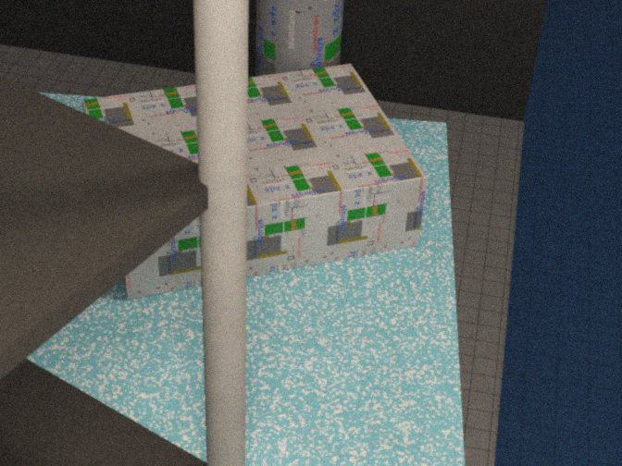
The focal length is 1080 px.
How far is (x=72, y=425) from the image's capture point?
610 millimetres

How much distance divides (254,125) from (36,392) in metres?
0.24

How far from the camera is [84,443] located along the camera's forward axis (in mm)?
600

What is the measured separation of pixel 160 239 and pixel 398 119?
475 millimetres

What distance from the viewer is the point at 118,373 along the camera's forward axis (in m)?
0.66

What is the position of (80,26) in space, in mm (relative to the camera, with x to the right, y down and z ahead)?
(-242, -217, 1140)

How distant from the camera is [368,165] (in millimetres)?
728

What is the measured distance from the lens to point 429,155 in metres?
0.84

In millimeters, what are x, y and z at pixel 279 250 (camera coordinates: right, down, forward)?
(-21, 11, 721)

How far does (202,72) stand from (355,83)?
0.40 m

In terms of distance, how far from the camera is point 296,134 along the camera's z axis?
753 millimetres

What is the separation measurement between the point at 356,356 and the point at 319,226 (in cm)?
9.5

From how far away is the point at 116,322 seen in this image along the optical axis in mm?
690

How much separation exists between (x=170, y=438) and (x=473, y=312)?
218 mm

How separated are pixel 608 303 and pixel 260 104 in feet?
3.60

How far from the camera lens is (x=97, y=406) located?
2.038 ft

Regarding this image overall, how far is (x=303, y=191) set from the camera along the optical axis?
70.3 cm

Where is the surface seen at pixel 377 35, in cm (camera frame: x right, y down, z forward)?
(6.6, -19.7, 107.6)
